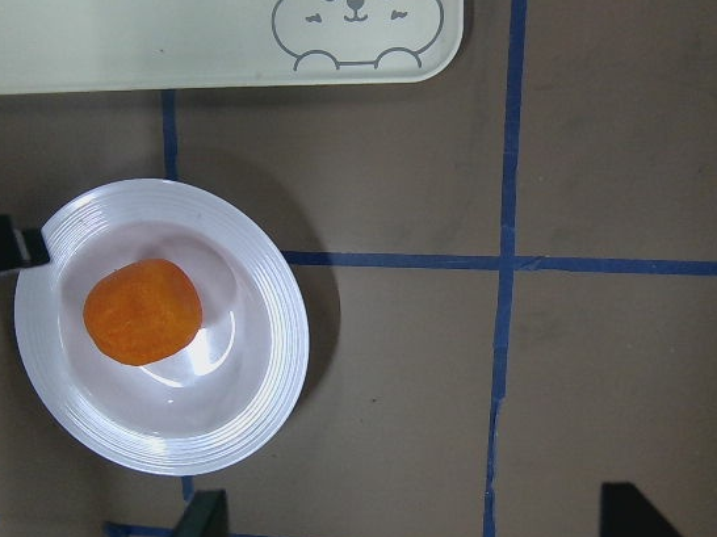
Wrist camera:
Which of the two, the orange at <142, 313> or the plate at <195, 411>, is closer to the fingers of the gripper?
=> The orange
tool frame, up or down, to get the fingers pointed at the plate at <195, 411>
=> Down
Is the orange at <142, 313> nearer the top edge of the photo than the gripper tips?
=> Yes
